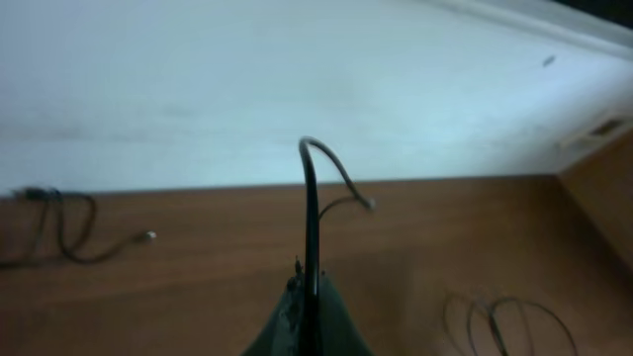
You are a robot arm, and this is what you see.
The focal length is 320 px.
> How far does the point at column 28, row 272 sit from the point at column 250, row 17? In centimetres, please.
39.7 cm
> How far away does the point at column 493, row 217 sit from the point where this was shot? In centimetres, please.
76.4 cm
> Tell me the distance from the camera to the point at column 28, row 272. In centimetres, please.
38.2 cm
> Less than 40 cm from the camera: is that where the point at column 361, row 304 is?
No
